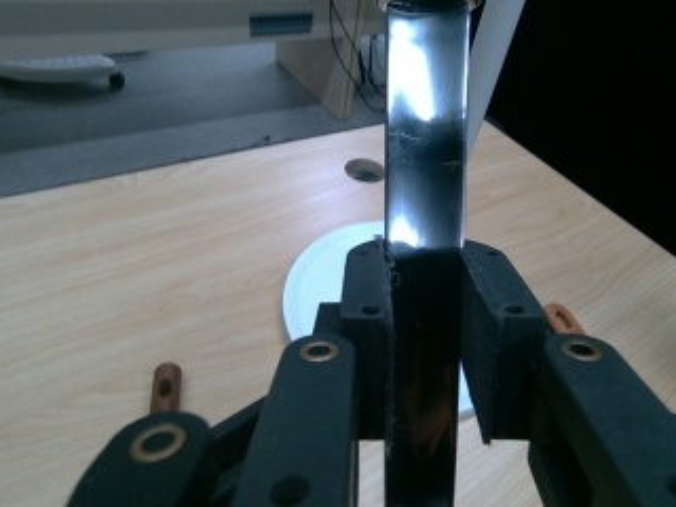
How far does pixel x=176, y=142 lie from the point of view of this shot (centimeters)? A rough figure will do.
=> 157 cm or so.
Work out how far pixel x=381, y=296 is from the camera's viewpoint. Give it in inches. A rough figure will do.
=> About 3 in from the camera.
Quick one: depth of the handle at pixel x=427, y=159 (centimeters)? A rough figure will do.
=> That's 9 cm.
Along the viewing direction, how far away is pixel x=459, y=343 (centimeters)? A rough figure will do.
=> Somewhere near 9 cm.
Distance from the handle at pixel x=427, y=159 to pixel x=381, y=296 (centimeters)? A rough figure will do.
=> About 3 cm, straight-line.
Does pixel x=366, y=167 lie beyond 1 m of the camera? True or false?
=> false
